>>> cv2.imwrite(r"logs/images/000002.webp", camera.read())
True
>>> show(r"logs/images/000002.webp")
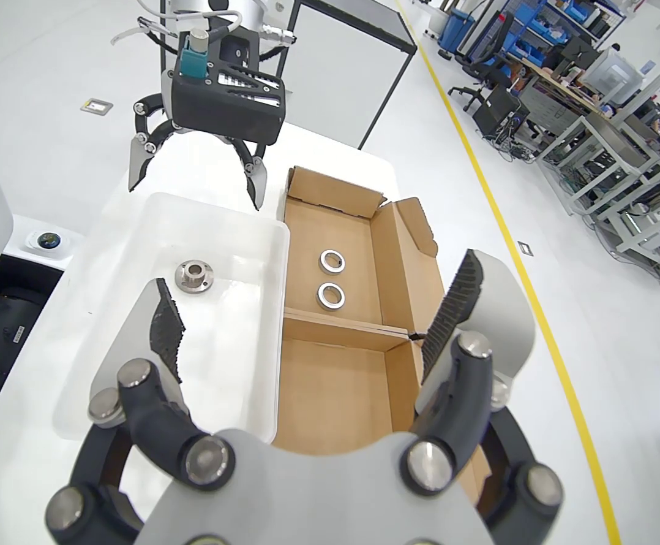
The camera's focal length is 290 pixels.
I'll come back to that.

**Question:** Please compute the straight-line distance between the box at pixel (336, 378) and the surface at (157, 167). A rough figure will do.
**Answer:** 0.5 m.

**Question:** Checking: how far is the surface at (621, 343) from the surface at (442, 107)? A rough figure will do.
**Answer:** 2.9 m.

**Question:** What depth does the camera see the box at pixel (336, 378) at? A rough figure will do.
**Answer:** 0.5 m.

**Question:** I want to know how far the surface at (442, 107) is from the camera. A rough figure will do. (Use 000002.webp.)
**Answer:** 3.3 m.

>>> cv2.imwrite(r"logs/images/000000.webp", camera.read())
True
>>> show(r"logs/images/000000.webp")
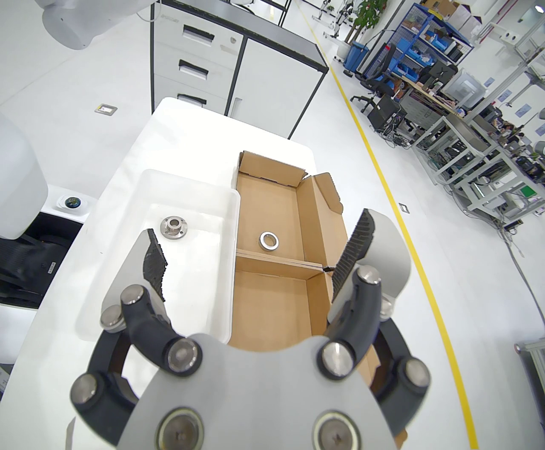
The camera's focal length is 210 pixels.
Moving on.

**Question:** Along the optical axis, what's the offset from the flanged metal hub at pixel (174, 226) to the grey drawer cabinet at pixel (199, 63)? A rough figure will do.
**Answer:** 0.5 m.

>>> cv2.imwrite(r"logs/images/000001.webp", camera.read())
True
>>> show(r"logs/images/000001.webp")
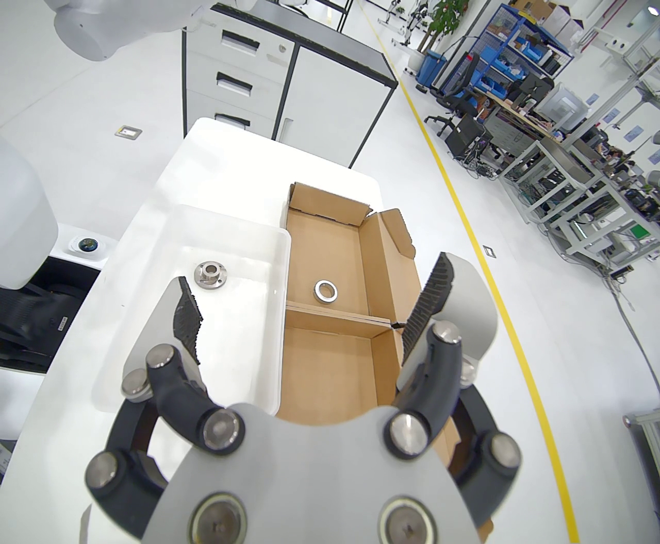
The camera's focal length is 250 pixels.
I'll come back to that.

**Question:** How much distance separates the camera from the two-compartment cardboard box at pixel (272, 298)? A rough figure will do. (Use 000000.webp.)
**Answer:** 0.4 m.

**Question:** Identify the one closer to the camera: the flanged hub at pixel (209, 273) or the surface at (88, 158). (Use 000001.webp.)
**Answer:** The flanged hub at pixel (209, 273).

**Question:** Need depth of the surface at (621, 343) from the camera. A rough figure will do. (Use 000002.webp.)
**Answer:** 2.1 m.

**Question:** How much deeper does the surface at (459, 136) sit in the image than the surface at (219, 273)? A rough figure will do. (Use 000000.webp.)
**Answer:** 2.4 m.

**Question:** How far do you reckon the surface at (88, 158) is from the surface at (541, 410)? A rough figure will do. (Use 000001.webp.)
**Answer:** 3.0 m.

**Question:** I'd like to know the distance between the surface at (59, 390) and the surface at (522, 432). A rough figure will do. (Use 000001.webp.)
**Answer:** 2.0 m.

